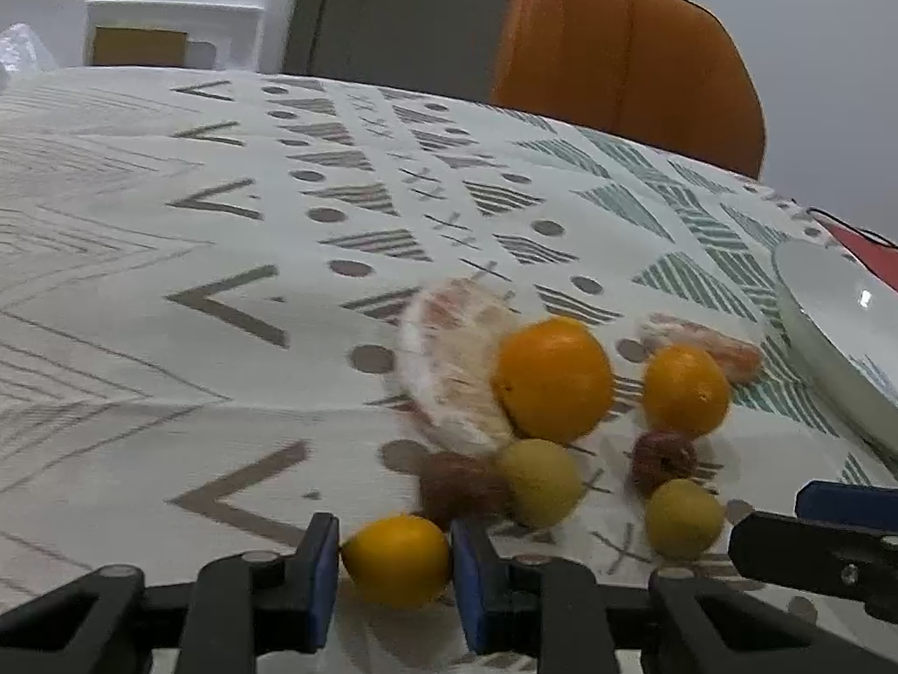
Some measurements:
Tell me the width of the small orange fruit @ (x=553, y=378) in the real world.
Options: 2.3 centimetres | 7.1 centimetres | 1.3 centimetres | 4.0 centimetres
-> 4.0 centimetres
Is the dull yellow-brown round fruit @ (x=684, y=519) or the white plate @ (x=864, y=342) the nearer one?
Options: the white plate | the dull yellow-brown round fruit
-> the dull yellow-brown round fruit
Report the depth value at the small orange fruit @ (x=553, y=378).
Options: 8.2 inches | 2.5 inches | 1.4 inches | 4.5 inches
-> 8.2 inches
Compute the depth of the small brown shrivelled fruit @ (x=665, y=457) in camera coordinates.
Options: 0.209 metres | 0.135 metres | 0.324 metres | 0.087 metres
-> 0.209 metres
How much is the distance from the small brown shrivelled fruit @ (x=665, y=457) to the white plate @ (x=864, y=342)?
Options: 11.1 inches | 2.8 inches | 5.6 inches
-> 11.1 inches
